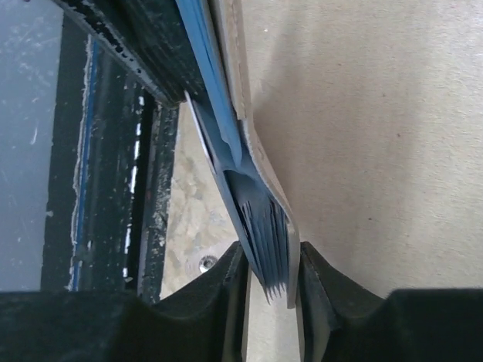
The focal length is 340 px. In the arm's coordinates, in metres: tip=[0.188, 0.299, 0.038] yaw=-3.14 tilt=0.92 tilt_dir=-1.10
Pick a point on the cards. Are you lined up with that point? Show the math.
Cards: pixel (260, 238)
Spot straight below the gripper: (302, 253)
Error right in the picture ≈ 0.013 m (as if seen from straight overhead; perspective puts the point's pixel left of the landing spot)
Error up in the picture ≈ 0.014 m
Picture right, in the arm's axes = (cos(yaw), sin(yaw)) = (cos(-3.14), sin(-3.14)) = (-1.000, -0.002)
Picture up, in the arm's axes = (-sin(yaw), cos(yaw)) = (0.002, -1.000)
Move = error right × picture right + error up × picture up = 0.013 × (-1.000, -0.002) + 0.014 × (0.002, -1.000) = (-0.013, -0.014) m
New position = tip + move = (0.188, 0.299) + (-0.013, -0.014) = (0.175, 0.285) m
Distance to move = √((-0.013)² + (-0.014)²) = 0.019 m
Lined up (within 0.02 m)? 0.019 < 0.02, so yes
